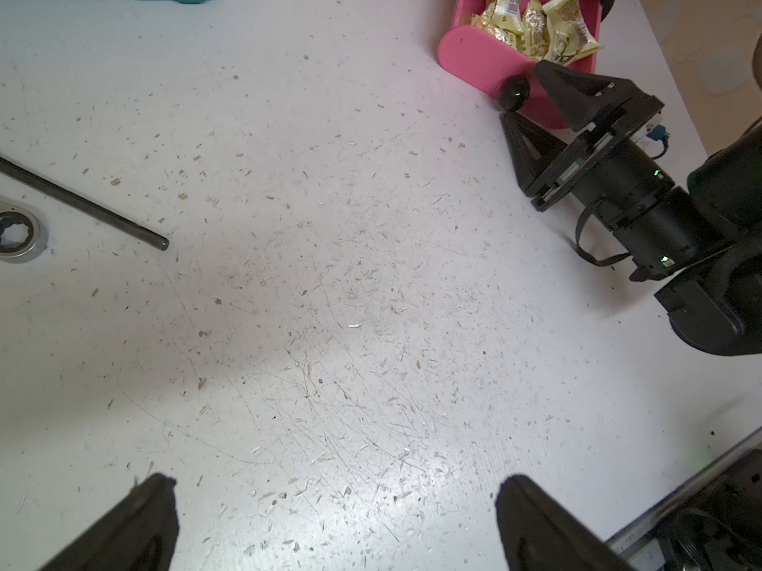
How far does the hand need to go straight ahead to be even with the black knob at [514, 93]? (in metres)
0.335 m.

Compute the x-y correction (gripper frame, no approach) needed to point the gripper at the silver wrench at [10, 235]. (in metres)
Left: 0.214 m, up: 0.025 m.

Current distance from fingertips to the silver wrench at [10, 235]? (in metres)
0.263 m.

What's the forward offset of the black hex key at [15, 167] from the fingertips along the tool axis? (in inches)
6.7 in.

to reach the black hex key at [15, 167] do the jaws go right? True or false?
False.

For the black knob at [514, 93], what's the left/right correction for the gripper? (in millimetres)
Right: 179 mm.

